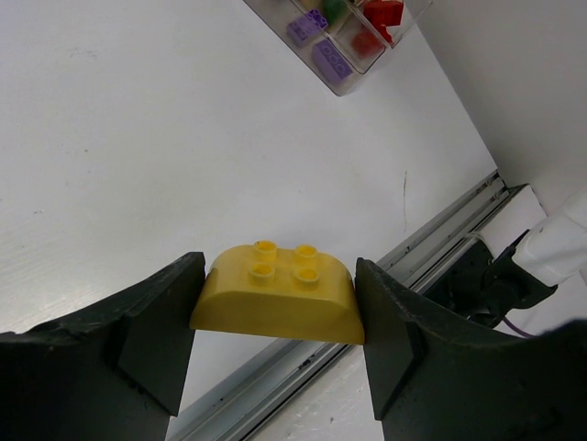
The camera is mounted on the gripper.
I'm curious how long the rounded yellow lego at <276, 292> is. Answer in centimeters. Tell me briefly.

Maybe 5.4cm.

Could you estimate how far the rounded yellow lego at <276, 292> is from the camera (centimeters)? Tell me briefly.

The rounded yellow lego at <276, 292> sits about 12.0cm away.

